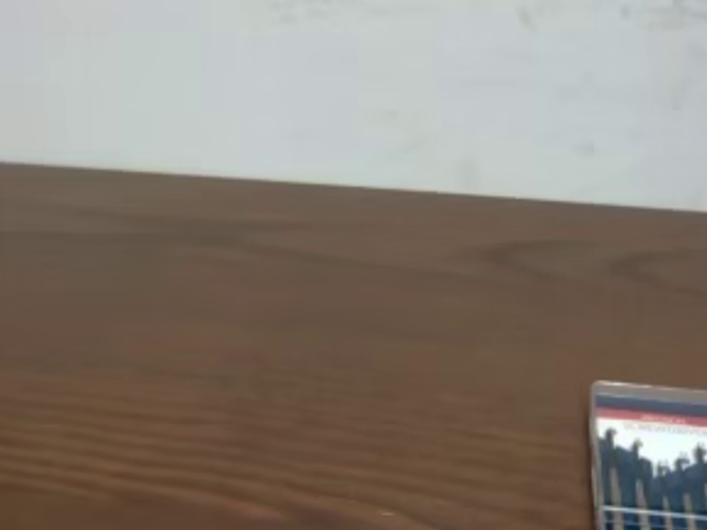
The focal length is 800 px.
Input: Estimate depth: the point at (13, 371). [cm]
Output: That's 43.5 cm.
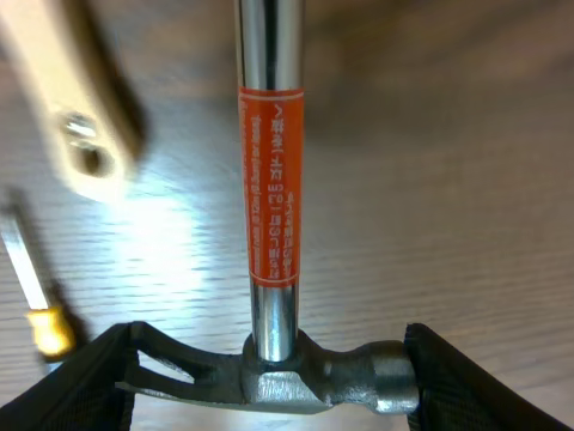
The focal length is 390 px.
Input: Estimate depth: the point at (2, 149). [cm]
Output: That's 14.0 cm.
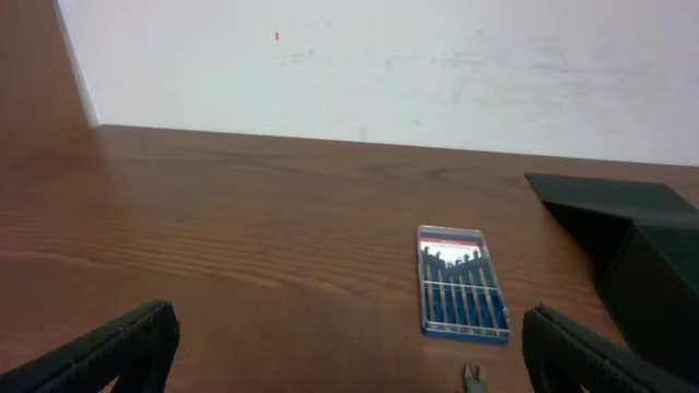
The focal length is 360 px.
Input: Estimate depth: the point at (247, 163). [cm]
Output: That's 54.9 cm.
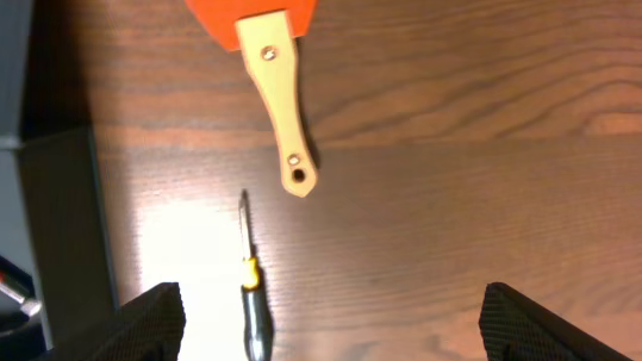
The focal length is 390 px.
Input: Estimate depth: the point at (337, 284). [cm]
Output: That's 32.9 cm.
